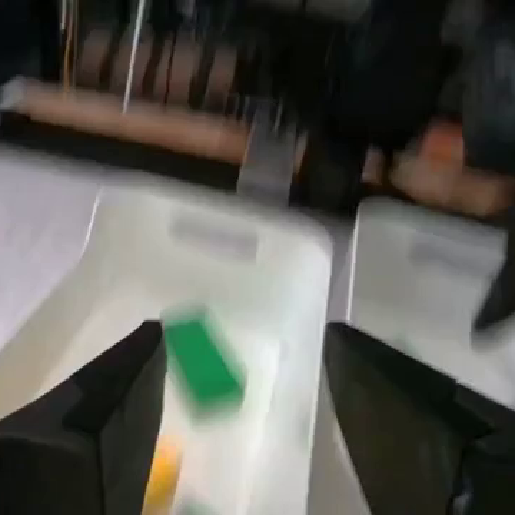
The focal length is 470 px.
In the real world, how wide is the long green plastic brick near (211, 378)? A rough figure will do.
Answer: 0.03 meters
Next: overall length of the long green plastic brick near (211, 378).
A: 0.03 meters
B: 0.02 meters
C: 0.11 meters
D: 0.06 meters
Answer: D: 0.06 meters
